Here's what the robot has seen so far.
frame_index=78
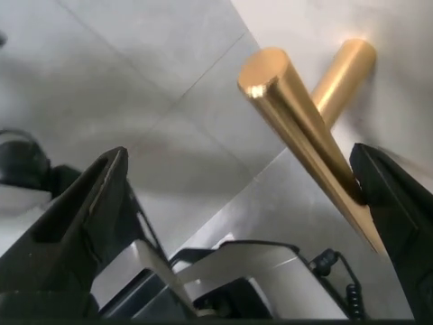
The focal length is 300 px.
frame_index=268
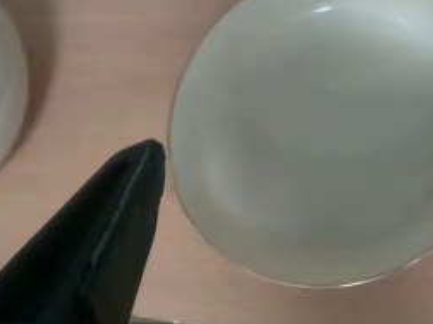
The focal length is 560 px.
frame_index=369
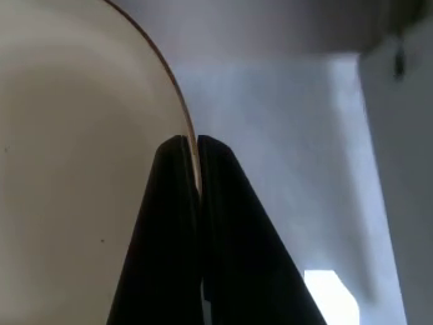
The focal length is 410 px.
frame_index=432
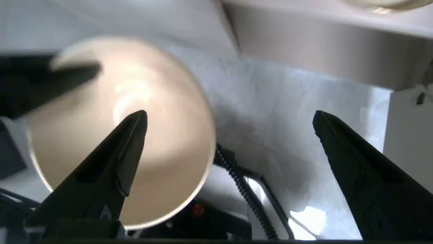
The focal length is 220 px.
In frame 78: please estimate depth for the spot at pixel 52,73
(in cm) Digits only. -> 56.0
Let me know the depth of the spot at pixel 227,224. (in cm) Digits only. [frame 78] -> 90.1
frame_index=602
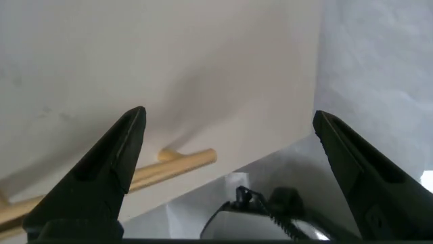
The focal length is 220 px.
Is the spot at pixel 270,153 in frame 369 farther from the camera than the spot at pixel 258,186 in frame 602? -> No.
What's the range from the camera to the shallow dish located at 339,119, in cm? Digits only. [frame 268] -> 23.9
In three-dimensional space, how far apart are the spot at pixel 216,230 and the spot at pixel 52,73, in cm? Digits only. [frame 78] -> 60.8
